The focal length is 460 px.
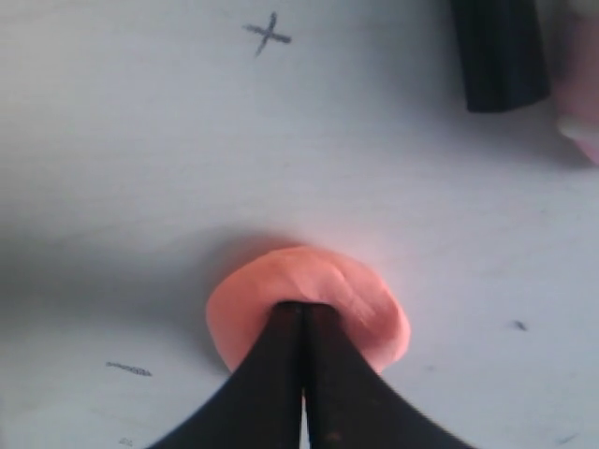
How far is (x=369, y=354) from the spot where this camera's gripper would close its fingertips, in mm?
18

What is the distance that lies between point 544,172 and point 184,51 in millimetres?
90

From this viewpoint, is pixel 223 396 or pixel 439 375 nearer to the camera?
pixel 223 396

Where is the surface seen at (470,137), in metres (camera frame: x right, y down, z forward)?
(0.041, -0.017, 0.110)

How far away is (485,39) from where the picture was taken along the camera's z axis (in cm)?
9.2

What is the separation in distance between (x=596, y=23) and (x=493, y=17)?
17mm

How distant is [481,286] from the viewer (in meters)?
0.128

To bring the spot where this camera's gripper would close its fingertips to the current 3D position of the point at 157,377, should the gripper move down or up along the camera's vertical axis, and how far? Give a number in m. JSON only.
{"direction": "down", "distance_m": 0.019}

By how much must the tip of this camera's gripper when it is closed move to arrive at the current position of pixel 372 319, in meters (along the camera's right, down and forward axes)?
(0.018, -0.004, 0.000)

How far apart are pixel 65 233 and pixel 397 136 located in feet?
0.292

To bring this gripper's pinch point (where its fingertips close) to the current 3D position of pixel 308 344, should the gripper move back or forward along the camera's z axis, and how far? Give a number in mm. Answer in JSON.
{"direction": "back", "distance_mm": 27}

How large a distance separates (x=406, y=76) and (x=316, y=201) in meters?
0.037

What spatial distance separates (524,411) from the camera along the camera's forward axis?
0.486ft

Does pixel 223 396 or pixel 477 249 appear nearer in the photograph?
pixel 223 396

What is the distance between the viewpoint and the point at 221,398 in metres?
0.075

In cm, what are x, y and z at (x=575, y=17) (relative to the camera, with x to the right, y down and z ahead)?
(5.3, -3.6, 8.9)

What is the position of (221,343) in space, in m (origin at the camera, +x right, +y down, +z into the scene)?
(-0.022, 0.039, 0.131)

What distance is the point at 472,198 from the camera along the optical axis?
117 millimetres

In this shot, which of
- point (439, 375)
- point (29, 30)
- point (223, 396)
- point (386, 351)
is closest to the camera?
point (223, 396)

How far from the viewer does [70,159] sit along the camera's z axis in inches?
4.47

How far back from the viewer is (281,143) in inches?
4.39

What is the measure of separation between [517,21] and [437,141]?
31 mm

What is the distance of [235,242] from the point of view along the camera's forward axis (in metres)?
0.123

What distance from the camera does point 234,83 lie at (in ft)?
0.346

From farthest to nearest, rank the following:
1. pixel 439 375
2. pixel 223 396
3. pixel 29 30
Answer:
pixel 439 375
pixel 29 30
pixel 223 396

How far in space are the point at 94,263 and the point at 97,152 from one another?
32mm

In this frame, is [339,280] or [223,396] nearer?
[223,396]
